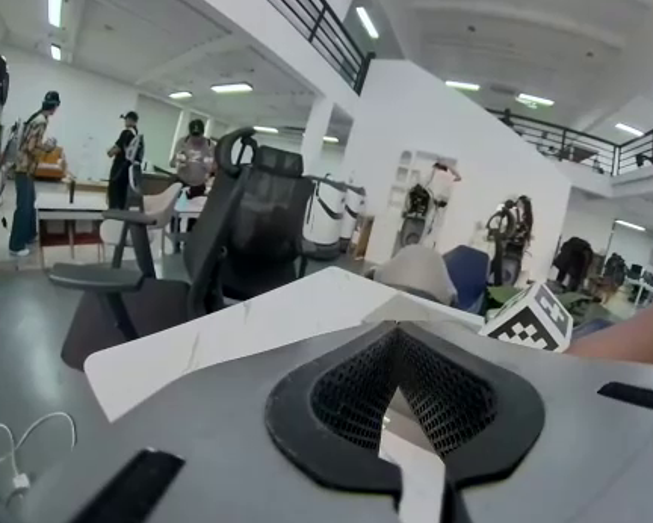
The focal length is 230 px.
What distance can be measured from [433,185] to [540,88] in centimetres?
618.3

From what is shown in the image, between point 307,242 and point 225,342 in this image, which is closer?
point 225,342

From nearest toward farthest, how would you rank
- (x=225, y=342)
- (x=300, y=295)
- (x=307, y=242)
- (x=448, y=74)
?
(x=225, y=342) → (x=300, y=295) → (x=307, y=242) → (x=448, y=74)

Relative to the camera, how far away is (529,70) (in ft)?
10.51

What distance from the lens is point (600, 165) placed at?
2517 millimetres

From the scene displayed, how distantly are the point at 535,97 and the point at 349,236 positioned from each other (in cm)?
746.9

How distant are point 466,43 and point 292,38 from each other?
17.403 feet

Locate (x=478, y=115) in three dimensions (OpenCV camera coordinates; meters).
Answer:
(2.341, -2.289, 2.585)

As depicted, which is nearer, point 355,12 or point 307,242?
point 307,242

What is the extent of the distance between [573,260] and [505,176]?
1.62 meters

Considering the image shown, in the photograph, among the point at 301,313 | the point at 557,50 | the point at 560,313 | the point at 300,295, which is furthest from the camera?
the point at 557,50

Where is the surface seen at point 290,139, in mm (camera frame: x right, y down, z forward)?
(-1213, -3566, 6360)

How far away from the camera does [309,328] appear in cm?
47.0

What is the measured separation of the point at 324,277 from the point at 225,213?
33.3 centimetres

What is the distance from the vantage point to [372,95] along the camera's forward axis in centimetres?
340.4

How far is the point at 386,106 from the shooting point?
129.97 inches

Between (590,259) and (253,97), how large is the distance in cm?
671.3

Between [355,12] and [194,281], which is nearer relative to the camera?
[194,281]

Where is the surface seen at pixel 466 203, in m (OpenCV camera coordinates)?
(2.091, -0.830, 2.928)

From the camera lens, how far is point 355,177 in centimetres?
372.6

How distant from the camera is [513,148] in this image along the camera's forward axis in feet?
7.99

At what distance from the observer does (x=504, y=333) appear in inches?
7.43

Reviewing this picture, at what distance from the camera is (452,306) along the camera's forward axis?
111.6cm
